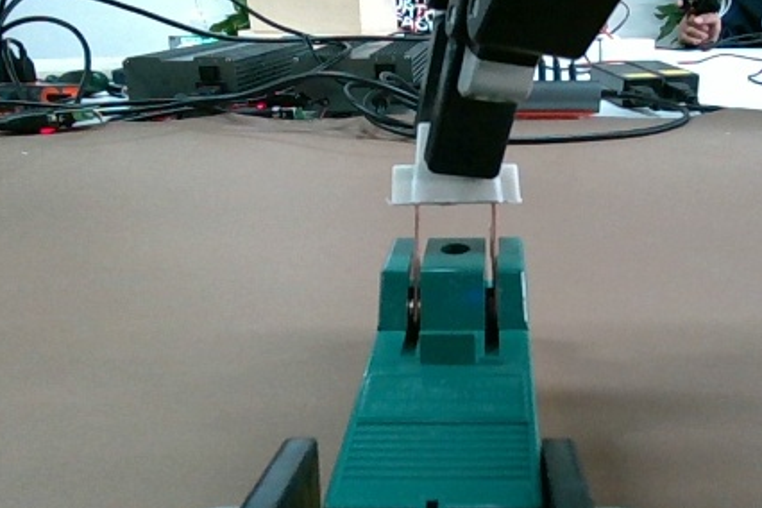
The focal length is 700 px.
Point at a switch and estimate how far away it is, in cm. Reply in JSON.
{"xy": [440, 431], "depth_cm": 15.3}
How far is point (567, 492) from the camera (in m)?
0.132
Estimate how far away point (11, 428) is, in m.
0.207
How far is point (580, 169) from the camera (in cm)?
47.0
